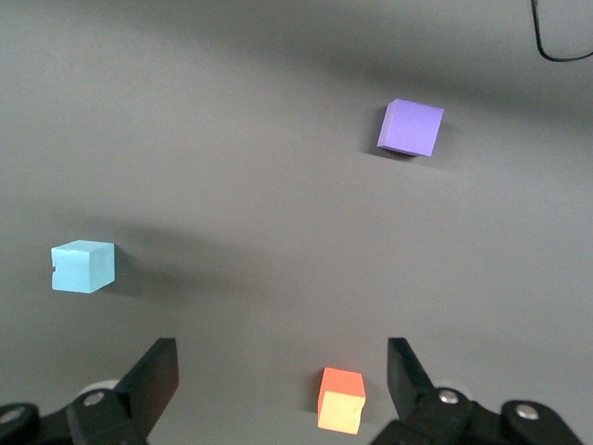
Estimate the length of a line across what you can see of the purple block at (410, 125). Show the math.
Real size: about 6.2 cm
Endpoints: (404, 153), (416, 103)
Size in the image = sqrt((416 - 404)^2 + (153 - 103)^2) = 51 px
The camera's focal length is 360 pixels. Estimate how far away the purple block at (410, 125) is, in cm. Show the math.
Depth = focal length * real size / size in the image = 360 * 6.2 / 51 = 43.8 cm
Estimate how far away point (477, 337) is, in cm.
55.6
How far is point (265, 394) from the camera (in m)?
0.59
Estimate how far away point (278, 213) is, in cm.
53.9
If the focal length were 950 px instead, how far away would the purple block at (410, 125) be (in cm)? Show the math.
Depth = focal length * real size / size in the image = 950 * 6.2 / 51 = 115.5 cm
